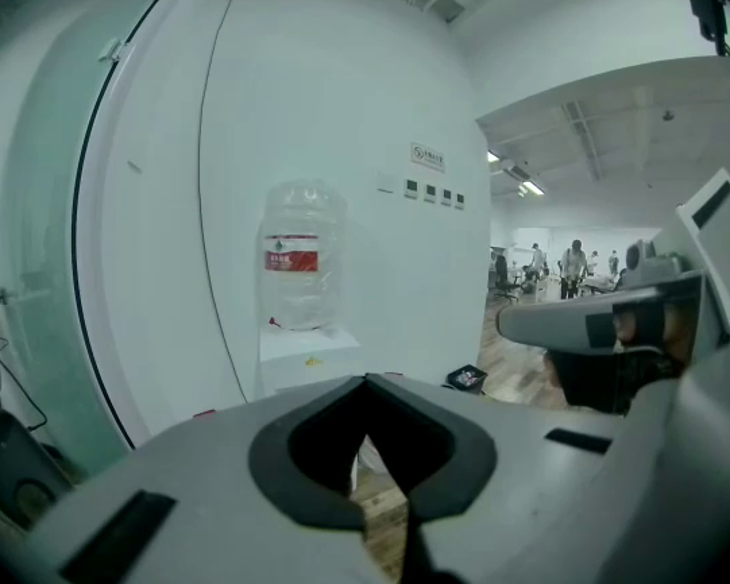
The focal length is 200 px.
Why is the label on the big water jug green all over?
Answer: It isn't; it's mostly red and white.
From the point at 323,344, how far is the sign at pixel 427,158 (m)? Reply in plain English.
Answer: Taking depth into account, the point at 323,344 and the sign at pixel 427,158 are 1.073m apart.
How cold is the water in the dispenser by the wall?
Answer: I can't tell the water's temperature from a photo.
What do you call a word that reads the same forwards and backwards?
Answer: A palindrome.
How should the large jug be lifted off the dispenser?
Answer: Grip it firmly with both hands or two grippers and keep it upright as it comes off, since any water left inside could spill.
